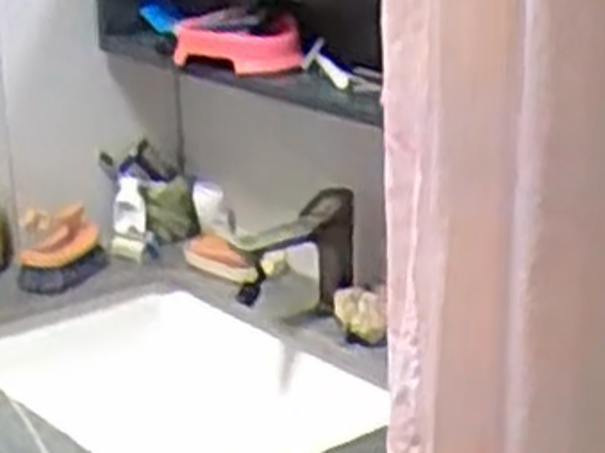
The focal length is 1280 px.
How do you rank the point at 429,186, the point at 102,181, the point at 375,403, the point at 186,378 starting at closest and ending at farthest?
1. the point at 429,186
2. the point at 375,403
3. the point at 186,378
4. the point at 102,181

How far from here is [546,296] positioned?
0.934 m

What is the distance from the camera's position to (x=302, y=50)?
1.469 m

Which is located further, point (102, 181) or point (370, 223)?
point (102, 181)

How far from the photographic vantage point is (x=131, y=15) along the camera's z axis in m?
1.718

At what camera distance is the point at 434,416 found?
3.308 ft

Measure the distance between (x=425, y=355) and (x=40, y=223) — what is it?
32.06 inches

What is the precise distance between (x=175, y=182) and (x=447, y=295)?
0.916 metres

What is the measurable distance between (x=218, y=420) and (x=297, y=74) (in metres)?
0.416

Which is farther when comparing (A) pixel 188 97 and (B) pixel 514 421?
(A) pixel 188 97

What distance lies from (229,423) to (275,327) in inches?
4.96

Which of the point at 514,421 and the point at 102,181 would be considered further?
the point at 102,181

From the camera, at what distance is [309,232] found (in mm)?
1436

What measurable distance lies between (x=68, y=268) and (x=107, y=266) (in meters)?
0.054

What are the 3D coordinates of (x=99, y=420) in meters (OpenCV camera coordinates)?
(-0.257, 0.245, 1.615)

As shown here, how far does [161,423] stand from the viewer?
1.561 meters

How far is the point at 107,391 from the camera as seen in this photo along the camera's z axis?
162.9cm

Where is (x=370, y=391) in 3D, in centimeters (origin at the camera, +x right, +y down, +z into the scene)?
(7.4, 18.0, 139.4)

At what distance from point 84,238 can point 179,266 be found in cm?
14.7

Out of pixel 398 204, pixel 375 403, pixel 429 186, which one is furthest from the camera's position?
pixel 375 403

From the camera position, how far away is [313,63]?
4.786 ft

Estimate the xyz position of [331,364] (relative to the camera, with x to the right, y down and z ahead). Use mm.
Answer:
(32, 156, 1445)

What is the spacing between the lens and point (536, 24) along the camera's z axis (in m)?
0.803
